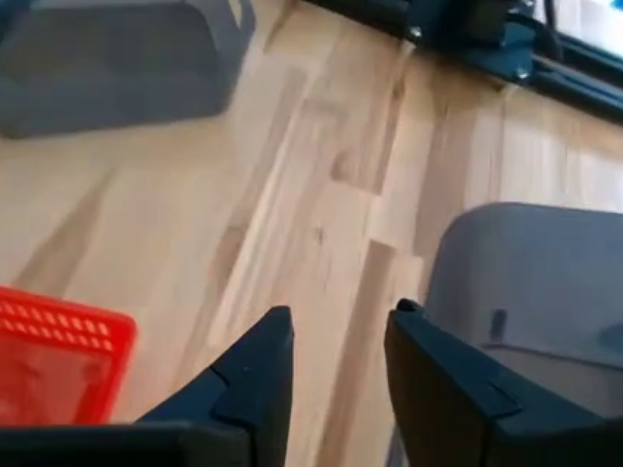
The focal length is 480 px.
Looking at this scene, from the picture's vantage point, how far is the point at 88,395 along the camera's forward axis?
270mm

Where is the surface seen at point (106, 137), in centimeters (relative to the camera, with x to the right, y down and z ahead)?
(-15.0, -7.0, 34.4)

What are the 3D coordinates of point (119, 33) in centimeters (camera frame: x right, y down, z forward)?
(-15.6, -16.3, 38.4)

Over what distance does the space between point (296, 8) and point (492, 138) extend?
0.714ft

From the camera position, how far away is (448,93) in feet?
1.470

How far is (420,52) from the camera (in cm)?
46.1

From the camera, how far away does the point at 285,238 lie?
0.345 meters

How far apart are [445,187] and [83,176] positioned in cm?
28.0

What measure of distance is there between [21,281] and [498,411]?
30.5 centimetres

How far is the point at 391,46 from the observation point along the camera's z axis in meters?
0.456

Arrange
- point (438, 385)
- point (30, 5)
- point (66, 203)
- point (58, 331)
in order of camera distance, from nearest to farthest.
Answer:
point (438, 385) < point (58, 331) < point (66, 203) < point (30, 5)

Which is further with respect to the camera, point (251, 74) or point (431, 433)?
point (251, 74)

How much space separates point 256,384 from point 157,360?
0.801 ft

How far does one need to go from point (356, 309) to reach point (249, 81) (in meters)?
0.207

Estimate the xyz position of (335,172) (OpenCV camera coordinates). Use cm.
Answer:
(1.9, -4.8, 38.0)

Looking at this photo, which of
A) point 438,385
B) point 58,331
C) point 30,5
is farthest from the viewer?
point 30,5

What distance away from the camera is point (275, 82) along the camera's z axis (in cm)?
40.4

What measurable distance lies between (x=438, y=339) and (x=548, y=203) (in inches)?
15.10

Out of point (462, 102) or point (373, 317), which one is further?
point (462, 102)

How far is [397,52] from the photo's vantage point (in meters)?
0.454

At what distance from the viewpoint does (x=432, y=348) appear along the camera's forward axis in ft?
0.269

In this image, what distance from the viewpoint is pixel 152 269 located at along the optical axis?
1.022 ft
